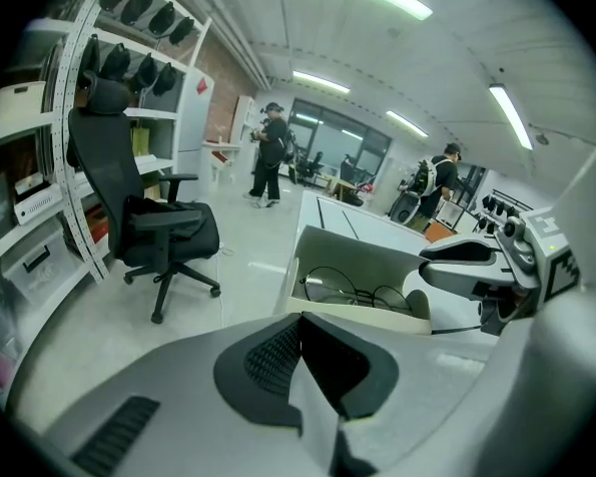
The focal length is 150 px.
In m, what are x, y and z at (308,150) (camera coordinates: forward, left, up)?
(4.212, -0.299, 2.686)

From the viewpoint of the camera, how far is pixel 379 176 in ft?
14.30

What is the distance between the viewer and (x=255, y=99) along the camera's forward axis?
3.31 metres

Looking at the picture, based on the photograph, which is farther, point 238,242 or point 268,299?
point 238,242

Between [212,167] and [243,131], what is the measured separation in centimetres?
200.6

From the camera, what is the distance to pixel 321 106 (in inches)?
136.08

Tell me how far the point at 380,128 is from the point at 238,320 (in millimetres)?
5551

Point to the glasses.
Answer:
(355, 291)

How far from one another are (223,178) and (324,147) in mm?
3143

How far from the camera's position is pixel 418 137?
11.115 feet

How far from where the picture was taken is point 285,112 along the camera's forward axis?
356.2cm

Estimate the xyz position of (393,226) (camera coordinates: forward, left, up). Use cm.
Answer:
(48.0, -33.6, 4.0)

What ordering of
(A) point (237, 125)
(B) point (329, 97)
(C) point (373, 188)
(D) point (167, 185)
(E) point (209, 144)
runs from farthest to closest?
(C) point (373, 188), (B) point (329, 97), (A) point (237, 125), (E) point (209, 144), (D) point (167, 185)

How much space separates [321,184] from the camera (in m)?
4.50

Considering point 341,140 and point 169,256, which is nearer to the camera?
point 169,256

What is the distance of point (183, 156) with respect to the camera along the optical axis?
1.22 m

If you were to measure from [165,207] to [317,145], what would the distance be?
4533mm

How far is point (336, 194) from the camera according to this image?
234.2 cm
